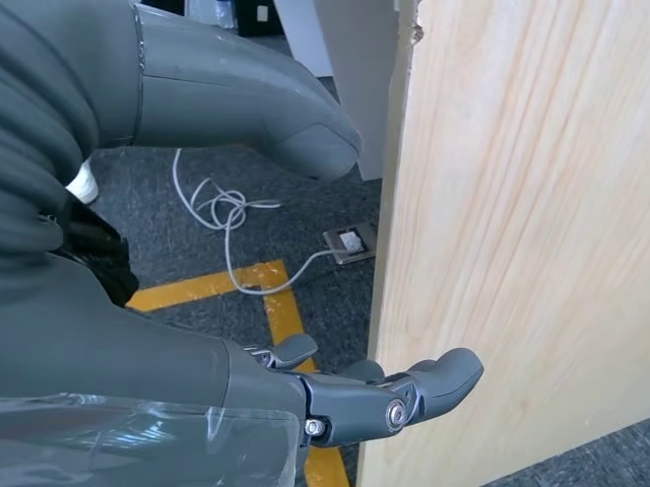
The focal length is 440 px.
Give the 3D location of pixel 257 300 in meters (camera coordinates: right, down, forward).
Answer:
(-0.130, 0.112, 0.868)

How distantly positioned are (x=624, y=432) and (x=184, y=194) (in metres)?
1.018

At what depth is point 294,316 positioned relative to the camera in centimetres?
83.9

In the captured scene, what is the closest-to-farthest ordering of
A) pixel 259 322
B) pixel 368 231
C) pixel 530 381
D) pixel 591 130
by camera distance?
pixel 591 130 → pixel 530 381 → pixel 259 322 → pixel 368 231

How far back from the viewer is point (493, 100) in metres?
0.161

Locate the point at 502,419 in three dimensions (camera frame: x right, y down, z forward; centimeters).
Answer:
(17.9, 17.8, 42.3)

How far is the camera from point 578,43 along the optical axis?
153 millimetres

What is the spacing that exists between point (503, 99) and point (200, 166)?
3.635ft

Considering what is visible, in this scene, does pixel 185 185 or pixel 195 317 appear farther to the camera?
pixel 185 185

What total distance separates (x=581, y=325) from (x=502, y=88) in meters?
0.243

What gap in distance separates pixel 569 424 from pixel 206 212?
2.774 ft

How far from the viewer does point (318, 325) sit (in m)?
0.821

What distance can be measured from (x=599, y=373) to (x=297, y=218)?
2.396 ft

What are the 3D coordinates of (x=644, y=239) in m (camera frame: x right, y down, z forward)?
(0.205, -0.002, 0.262)

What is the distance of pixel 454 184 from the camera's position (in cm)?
18.5

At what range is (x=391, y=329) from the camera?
0.249 metres

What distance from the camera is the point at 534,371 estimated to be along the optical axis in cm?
36.1

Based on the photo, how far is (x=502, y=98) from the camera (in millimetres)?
161

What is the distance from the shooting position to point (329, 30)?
909 mm

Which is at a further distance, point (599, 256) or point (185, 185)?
point (185, 185)

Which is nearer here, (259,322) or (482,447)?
(482,447)

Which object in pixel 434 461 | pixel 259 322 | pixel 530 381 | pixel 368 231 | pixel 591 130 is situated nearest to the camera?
pixel 591 130

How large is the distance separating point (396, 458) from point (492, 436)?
0.123 metres
